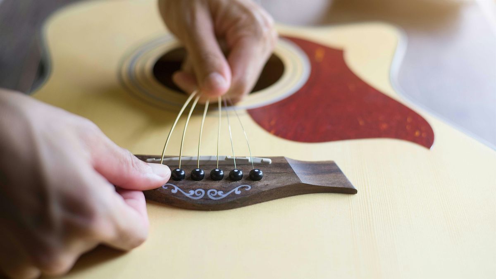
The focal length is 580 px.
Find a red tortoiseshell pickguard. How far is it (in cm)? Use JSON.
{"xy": [339, 107], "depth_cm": 37.7}
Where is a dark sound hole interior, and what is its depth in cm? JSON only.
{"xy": [180, 53], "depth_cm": 46.6}
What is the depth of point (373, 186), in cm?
31.4
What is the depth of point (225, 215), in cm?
29.7
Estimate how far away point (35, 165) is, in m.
0.242
